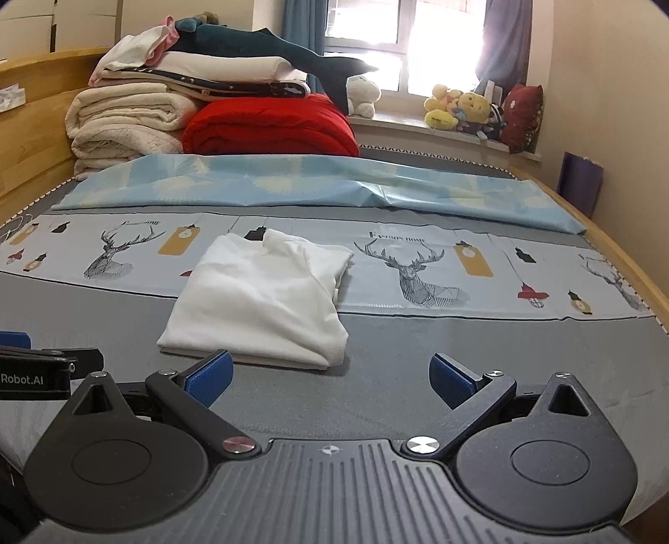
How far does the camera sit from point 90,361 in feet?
0.506

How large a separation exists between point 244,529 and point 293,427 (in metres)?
0.294

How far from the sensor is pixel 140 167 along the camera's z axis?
0.851 m

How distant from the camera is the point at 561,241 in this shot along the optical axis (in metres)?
0.742

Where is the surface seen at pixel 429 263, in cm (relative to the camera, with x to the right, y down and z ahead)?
(19.5, -3.5, 59.5)

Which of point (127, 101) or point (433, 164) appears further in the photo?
point (433, 164)

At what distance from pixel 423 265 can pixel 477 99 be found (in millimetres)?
1240

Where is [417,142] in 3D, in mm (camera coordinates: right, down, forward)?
(416, -658, 1357)

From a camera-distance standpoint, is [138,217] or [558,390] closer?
[558,390]

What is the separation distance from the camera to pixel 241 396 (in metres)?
0.330

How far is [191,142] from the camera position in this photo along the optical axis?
88.9 cm

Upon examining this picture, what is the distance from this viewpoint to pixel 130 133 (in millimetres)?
836

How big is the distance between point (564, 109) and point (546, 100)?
127mm

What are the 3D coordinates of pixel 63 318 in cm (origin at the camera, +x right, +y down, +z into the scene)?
(-45.7, 6.4, 38.8)

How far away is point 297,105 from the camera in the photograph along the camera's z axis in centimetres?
88.7

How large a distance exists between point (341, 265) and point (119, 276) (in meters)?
0.416

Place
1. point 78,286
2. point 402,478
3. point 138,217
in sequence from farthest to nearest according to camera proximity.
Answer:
point 138,217 → point 78,286 → point 402,478

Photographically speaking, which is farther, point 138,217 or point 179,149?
point 179,149

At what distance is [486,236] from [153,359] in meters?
0.756

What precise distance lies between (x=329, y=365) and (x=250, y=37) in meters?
1.176

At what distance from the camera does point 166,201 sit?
2.488 feet

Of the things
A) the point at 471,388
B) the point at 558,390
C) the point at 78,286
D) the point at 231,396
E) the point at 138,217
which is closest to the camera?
the point at 558,390

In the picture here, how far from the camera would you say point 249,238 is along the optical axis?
63.5 cm
